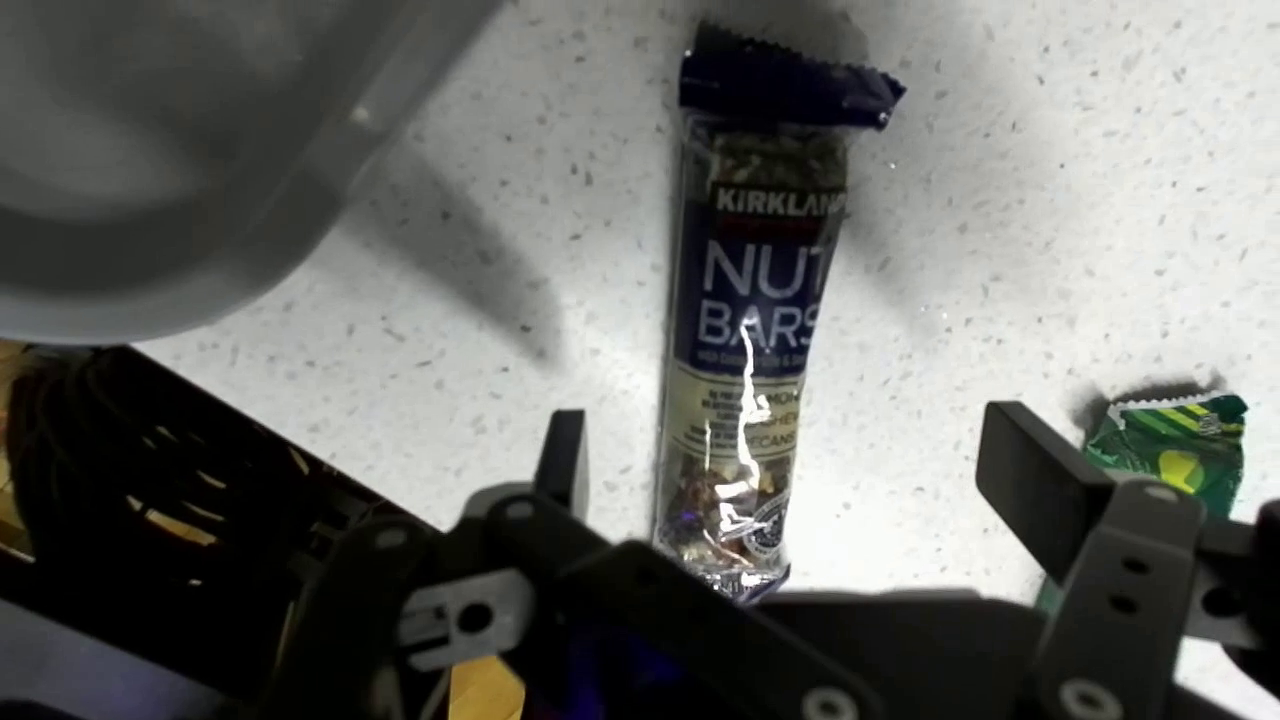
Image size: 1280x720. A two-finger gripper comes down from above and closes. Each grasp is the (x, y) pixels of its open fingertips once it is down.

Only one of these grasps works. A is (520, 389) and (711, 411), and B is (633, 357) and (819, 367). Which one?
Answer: B

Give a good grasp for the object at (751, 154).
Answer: [[624, 332], [836, 325]]

